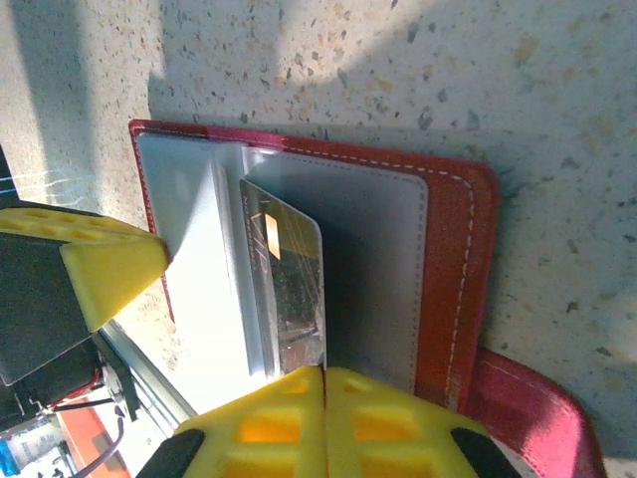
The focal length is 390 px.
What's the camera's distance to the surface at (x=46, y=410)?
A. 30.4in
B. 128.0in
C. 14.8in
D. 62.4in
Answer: C
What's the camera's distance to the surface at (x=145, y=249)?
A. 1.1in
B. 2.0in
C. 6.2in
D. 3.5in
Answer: C
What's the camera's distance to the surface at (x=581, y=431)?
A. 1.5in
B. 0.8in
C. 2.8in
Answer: C
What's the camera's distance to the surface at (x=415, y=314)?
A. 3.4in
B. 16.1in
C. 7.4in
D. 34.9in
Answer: A
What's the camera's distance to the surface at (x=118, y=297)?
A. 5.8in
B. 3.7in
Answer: A
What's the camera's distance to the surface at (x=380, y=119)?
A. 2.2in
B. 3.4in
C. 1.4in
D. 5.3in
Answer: B
